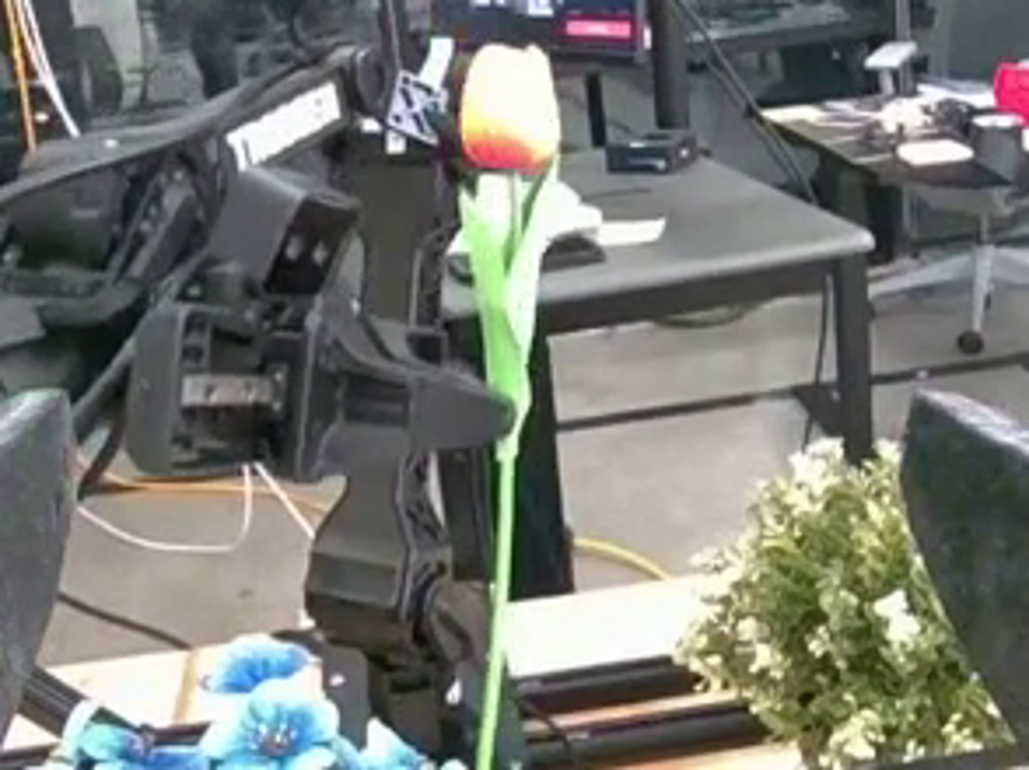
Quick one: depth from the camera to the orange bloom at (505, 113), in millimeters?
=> approximately 396mm
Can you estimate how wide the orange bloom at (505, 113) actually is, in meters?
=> approximately 0.035m
